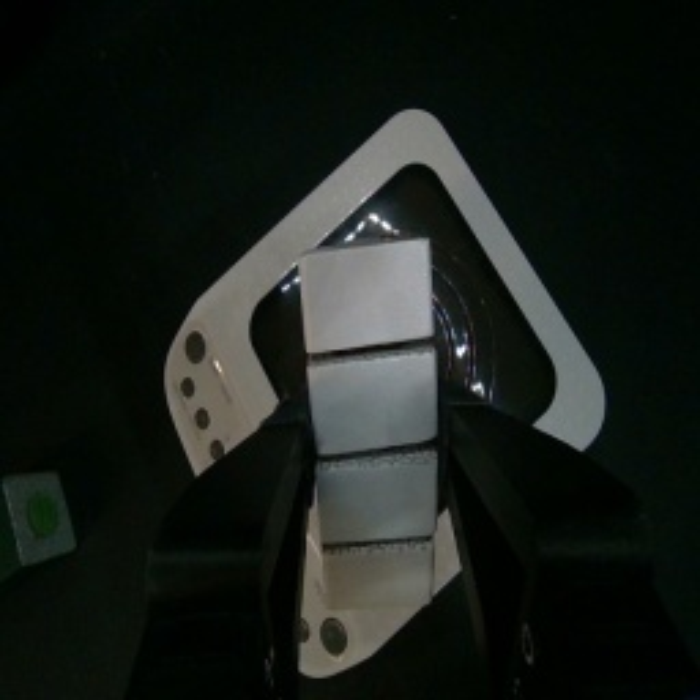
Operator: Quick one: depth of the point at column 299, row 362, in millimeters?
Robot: about 213mm
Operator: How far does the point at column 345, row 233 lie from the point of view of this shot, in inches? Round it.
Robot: about 8in
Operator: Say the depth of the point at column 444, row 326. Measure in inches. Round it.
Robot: about 8in
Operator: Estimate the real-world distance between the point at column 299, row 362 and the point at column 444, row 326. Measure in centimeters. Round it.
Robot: about 7cm
